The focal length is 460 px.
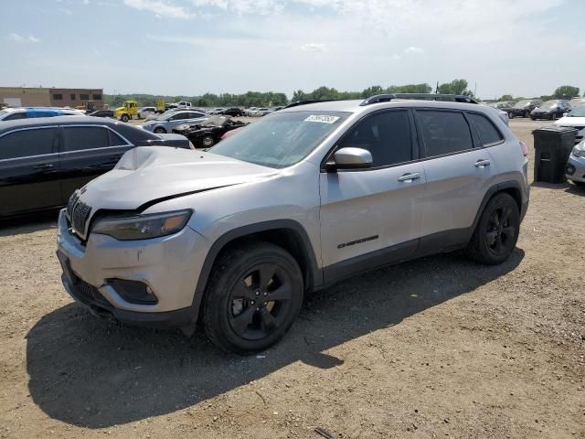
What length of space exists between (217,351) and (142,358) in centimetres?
52

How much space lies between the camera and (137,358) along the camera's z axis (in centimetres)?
324

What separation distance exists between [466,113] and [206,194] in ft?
10.0

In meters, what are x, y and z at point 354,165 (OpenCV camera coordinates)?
(0.45, -0.39, 3.36)

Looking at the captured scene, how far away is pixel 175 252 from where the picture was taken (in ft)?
9.03

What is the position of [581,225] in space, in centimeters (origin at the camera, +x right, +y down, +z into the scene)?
(412, 8, 655)

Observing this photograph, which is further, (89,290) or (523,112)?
(523,112)

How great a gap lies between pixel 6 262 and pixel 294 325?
360 centimetres

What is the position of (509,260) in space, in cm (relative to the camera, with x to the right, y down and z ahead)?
(243, 46, 516)

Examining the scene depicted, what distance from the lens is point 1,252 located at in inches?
217

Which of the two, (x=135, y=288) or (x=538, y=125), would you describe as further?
(x=538, y=125)

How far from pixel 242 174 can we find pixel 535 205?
641 cm

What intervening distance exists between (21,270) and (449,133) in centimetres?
465

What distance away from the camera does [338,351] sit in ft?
10.9

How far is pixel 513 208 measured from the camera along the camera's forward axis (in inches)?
194

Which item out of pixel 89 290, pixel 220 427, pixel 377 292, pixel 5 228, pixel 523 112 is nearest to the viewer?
pixel 220 427

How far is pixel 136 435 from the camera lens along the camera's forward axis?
98.3 inches

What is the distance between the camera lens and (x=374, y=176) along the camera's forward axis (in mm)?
3689

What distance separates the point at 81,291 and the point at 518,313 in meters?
3.48

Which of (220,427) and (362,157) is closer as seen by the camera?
(220,427)

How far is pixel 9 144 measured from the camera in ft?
21.3

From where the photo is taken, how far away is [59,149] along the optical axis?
265 inches

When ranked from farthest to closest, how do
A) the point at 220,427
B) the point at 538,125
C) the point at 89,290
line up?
the point at 538,125 → the point at 89,290 → the point at 220,427
